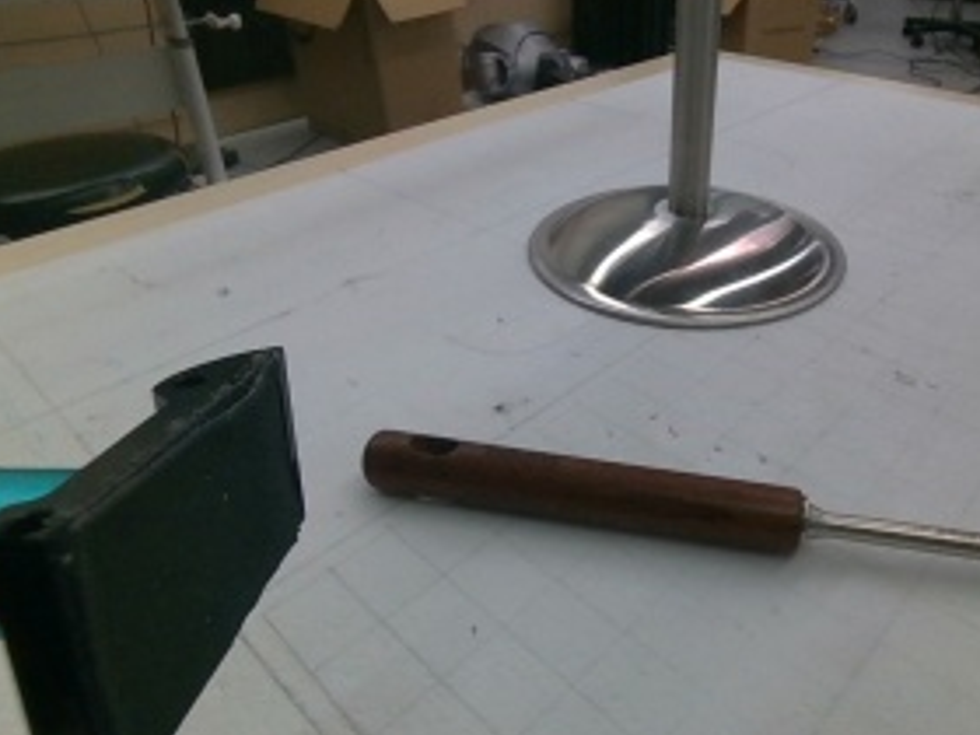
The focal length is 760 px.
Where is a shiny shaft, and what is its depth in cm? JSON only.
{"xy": [890, 533], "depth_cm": 20.5}
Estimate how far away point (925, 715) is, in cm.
16.8
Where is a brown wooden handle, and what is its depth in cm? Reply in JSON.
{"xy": [747, 516], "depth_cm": 20.3}
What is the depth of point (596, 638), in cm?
18.5
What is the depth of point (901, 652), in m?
0.18
